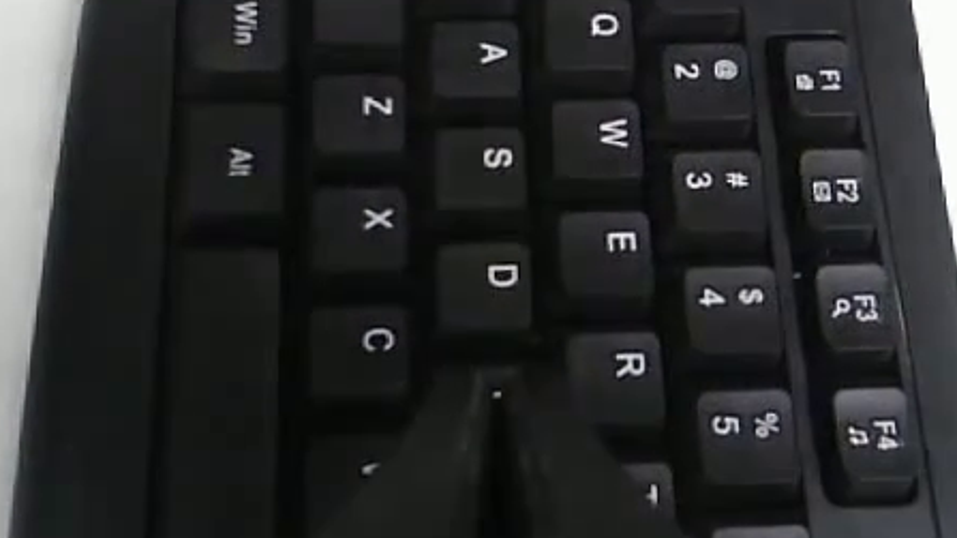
Do you know how far the fingertips are from the keyboard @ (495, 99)?
71 mm.

